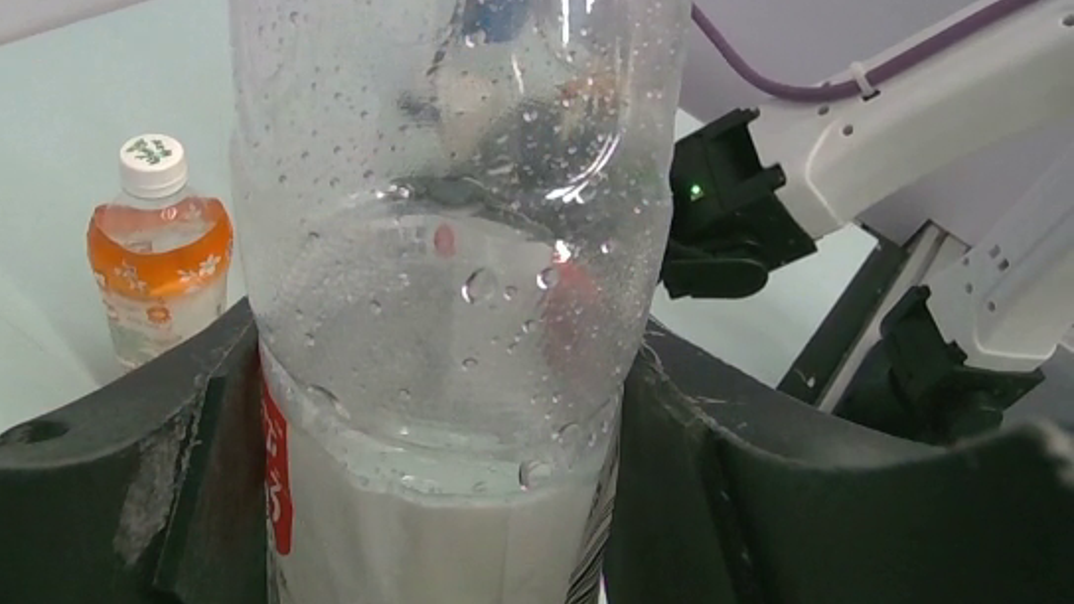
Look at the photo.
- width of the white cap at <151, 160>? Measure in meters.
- ~0.029 m.
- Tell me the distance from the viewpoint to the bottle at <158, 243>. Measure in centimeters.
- ~37.5 cm.
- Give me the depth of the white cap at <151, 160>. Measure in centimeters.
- ~35.9 cm.
